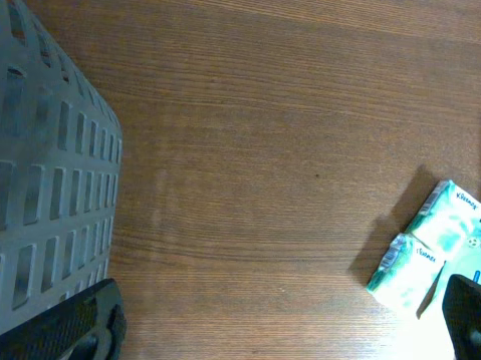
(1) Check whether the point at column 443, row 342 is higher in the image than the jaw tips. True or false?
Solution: False.
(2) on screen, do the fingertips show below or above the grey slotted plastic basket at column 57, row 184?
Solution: The fingertips appear below the grey slotted plastic basket at column 57, row 184 in the shot.
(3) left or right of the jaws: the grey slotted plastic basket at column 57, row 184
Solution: Aligning the TCP with the grey slotted plastic basket at column 57, row 184 requires a shift to the left.
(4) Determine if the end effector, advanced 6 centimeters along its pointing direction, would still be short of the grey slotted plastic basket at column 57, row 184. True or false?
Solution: true
